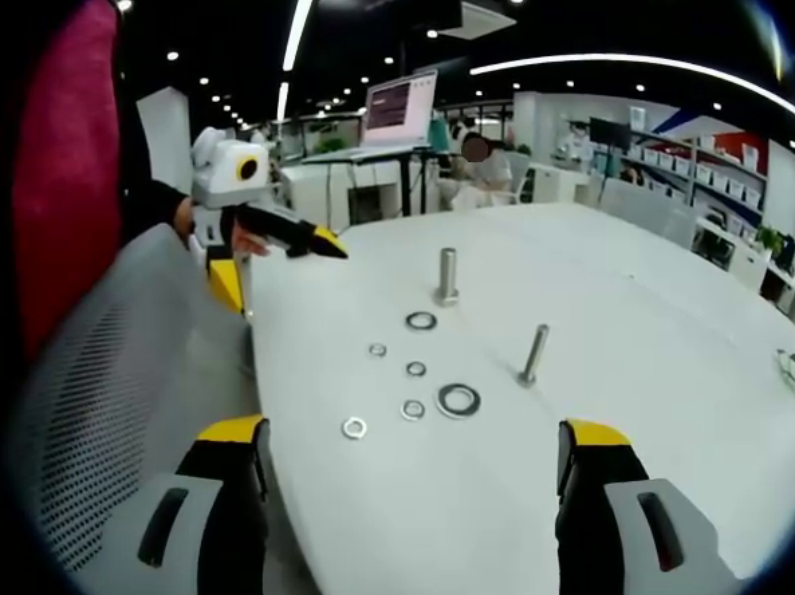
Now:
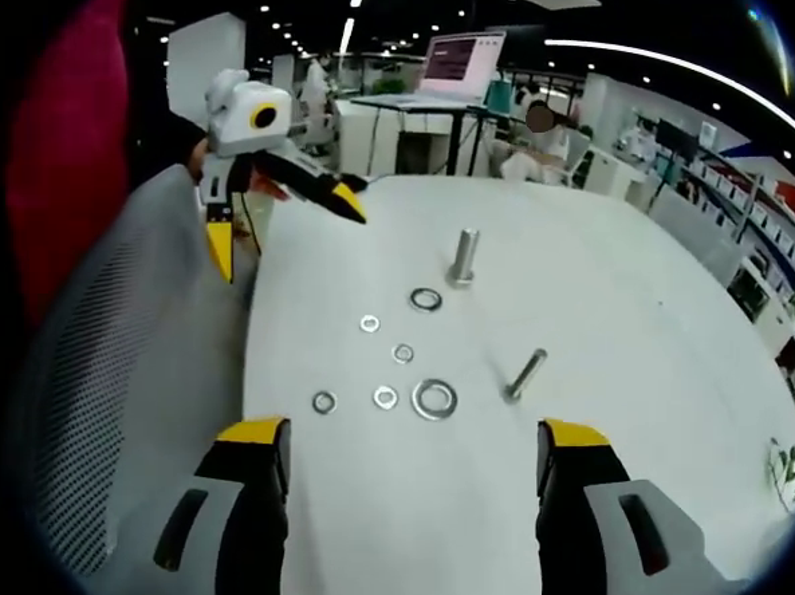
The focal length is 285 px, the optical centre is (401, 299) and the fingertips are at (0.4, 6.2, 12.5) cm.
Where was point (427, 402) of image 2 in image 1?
[452, 405]
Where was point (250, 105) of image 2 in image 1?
[234, 157]
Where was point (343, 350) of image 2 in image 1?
[359, 378]
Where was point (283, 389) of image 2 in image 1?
[310, 425]
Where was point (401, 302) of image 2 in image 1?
[399, 327]
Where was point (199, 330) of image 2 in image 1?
[207, 384]
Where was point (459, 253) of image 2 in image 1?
[442, 274]
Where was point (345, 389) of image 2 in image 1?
[370, 412]
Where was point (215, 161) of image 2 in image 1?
[205, 212]
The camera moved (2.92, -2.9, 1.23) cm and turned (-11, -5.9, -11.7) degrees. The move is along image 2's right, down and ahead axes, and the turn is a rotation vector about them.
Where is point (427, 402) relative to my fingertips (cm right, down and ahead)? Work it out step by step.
Match in image 1: (452, 405)
Lens distortion: small
Without the rotation = (452, 405) rotated by (11, 5.9, 11.7) degrees = (463, 359)
Parallax in y = 359 - 402 = -43 px
Pixels from centre = 359 - 299 = 60 px
Depth = (focal length · move down - pixels from centre · move ahead) / parallax = (285 · (-2.9) - 60 · 1.23) / (-43) = (-826.5 - 73.8) / (-43) = -900.3 / (-43) = 20.9 cm
Right of the camera ≈ 2.0 cm
Down from the camera ≈ 8.0 cm
Offset = (right, down, depth) - fingertips = (2.0, 8.0, 20.9) - (0.4, 6.2, 12.5) = (1.6, 1.8, 8.4) cm
Is that point where the fingertips would close? no
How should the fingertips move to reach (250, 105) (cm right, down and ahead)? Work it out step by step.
Match in image 1: (234, 157)
Lens distortion: too large to triangulate
Depth ≈ 17.4 cm
Right of the camera ≈ -12.9 cm
Down from the camera ≈ -16.5 cm
Offset = (right, down, depth) - fingertips = (-12.9, -16.5, 17.4) - (0.4, 6.2, 12.5) = (-13.3, -22.7, 4.9) cm
Is that point where the fingertips would close? no
